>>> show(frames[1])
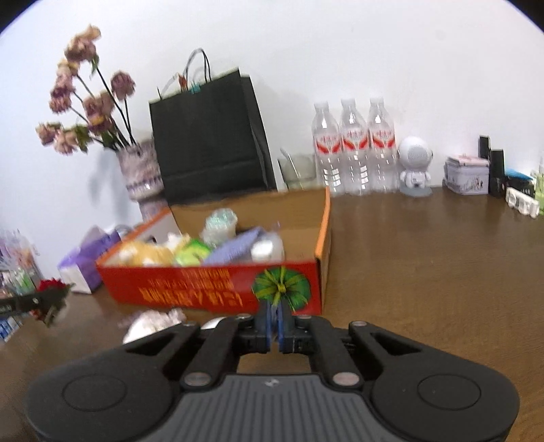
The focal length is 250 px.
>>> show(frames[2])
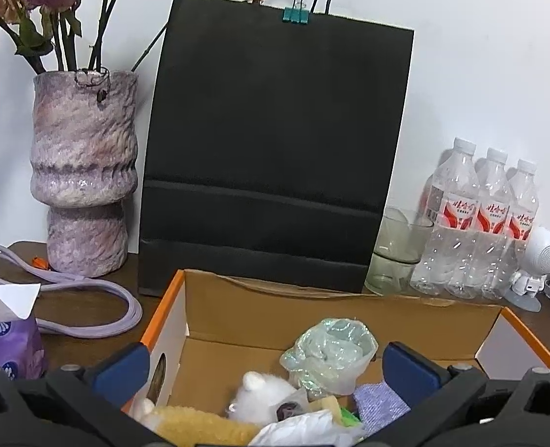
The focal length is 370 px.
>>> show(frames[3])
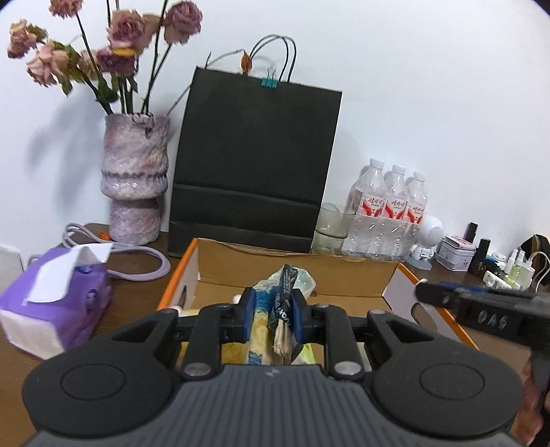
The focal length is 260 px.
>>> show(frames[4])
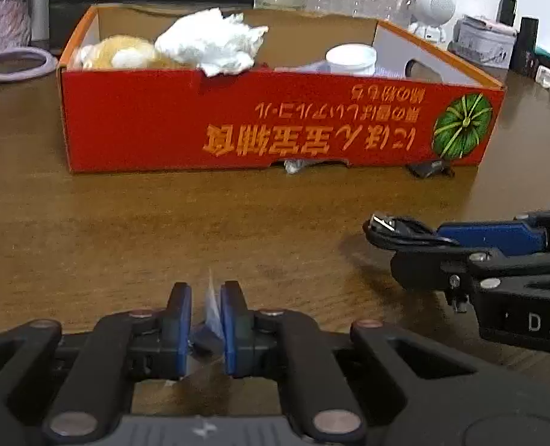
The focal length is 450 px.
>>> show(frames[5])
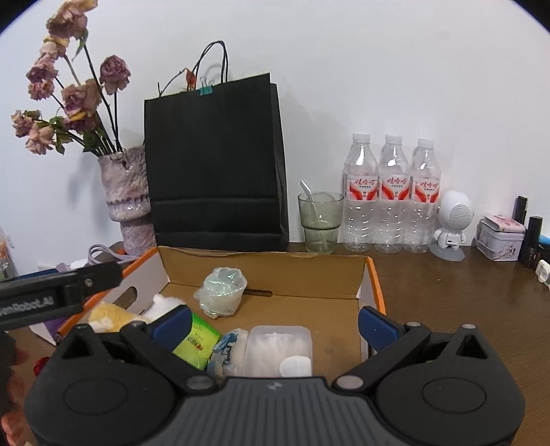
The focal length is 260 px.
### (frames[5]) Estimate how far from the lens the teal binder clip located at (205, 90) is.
35.6 cm.

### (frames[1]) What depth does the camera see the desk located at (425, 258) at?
28.9 cm.

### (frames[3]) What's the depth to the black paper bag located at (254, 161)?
40.0 cm.

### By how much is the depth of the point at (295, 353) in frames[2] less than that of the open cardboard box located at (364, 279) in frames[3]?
11.2 cm.

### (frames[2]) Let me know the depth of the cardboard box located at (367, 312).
31.2 cm.

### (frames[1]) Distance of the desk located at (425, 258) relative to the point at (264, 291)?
21.4 cm.

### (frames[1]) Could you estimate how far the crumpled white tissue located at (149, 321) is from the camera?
23.3 cm.

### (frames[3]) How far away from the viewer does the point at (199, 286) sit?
35.4 cm.

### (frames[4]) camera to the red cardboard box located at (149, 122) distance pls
25.1 cm.

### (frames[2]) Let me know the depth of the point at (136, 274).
42.2 cm.

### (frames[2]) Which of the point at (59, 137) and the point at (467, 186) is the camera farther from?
The point at (467, 186).

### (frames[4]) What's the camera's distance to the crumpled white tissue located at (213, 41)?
24.1 cm.

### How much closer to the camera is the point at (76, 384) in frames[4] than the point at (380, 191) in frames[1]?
47.9 cm.

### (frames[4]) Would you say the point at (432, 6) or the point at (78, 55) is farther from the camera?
The point at (432, 6).

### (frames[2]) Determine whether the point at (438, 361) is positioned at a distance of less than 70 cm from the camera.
Yes.

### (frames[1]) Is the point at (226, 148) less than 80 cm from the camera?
Yes.

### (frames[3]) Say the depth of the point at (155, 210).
44.5 cm.

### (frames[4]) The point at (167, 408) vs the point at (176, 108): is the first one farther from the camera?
No.

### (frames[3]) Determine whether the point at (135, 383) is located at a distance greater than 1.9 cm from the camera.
Yes.

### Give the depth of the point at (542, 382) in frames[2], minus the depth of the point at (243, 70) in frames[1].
-42.9 cm.

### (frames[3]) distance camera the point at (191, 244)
32.0 cm.

